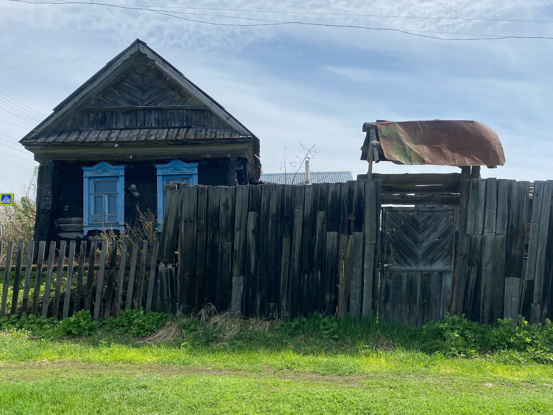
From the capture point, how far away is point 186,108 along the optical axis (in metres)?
11.4

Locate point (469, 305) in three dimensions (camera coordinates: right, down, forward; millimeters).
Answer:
(2723, 1377, 5891)

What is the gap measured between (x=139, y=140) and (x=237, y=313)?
259 inches

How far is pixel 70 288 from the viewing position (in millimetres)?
6285

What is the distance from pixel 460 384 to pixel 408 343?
1193mm

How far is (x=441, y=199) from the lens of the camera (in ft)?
20.3

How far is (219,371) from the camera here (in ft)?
14.8

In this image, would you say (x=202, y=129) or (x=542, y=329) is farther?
(x=202, y=129)

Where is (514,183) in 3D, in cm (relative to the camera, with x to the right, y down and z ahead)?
(337, -34, 591)

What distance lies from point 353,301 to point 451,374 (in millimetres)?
1702

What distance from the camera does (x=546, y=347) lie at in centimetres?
510

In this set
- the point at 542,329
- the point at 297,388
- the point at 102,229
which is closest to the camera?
the point at 297,388

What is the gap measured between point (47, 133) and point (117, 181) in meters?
2.28

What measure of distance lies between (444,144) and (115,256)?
517cm

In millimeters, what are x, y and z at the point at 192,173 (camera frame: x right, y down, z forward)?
(-2267, -913, 11266)

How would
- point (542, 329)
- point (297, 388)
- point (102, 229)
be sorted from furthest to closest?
point (102, 229)
point (542, 329)
point (297, 388)

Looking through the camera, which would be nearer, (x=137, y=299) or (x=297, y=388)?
(x=297, y=388)

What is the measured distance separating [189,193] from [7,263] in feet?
9.64

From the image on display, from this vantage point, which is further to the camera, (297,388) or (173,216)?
(173,216)

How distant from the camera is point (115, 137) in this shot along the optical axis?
36.2ft

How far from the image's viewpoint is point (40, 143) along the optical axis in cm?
1095

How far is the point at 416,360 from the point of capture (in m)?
4.83

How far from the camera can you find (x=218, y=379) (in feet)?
13.5
